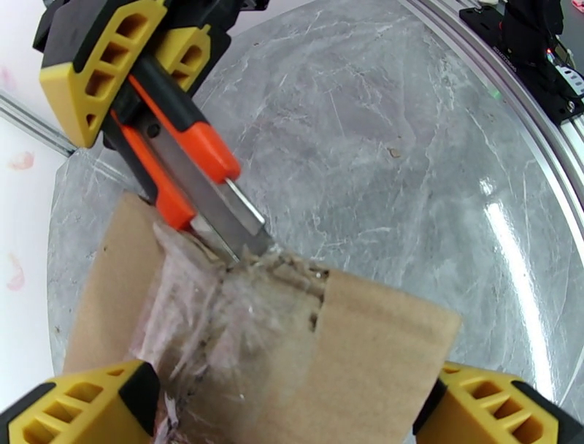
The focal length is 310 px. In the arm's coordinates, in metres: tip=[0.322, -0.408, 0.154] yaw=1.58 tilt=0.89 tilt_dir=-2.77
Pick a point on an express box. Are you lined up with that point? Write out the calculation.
Express box: pixel (328, 350)
Where the gripper would land if lowered vertically: (292, 379)
Offset right in the picture ~ 0.017 m
Offset up in the picture ~ 0.011 m
Picture right, in the arm's axes = (cos(yaw), sin(yaw)) = (cos(1.58), sin(1.58)) = (-0.009, 1.000)
Picture up, in the arm's axes = (-sin(yaw), cos(yaw)) = (-1.000, -0.009)
Move = offset right * picture right + offset up * picture up = 0.017 * (-0.009, 1.000) + 0.011 * (-1.000, -0.009) = (-0.011, 0.017) m
Goal = tip + move = (0.322, -0.408) + (-0.011, 0.017) = (0.311, -0.391) m
Distance to move = sqrt((-0.011)**2 + 0.017**2) = 0.02025 m
Lined up (within 0.02 m)? 0.02025 >= 0.02, so no
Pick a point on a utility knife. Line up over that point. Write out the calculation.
Utility knife: pixel (194, 157)
Where the gripper would land if lowered vertically: (292, 379)
Offset right in the picture ~ -0.017 m
Offset up in the picture ~ 0.063 m
Picture right, in the arm's axes = (cos(yaw), sin(yaw)) = (cos(1.58), sin(1.58)) = (-0.009, 1.000)
Picture up, in the arm's axes = (-sin(yaw), cos(yaw)) = (-1.000, -0.009)
Move = offset right * picture right + offset up * picture up = -0.017 * (-0.009, 1.000) + 0.063 * (-1.000, -0.009) = (-0.063, -0.018) m
Goal = tip + move = (0.322, -0.408) + (-0.063, -0.018) = (0.259, -0.426) m
Distance to move = sqrt((-0.063)**2 + (-0.018)**2) = 0.066 m
Lined up to begin with (within 0.02 m)? 0.066 >= 0.02, so no
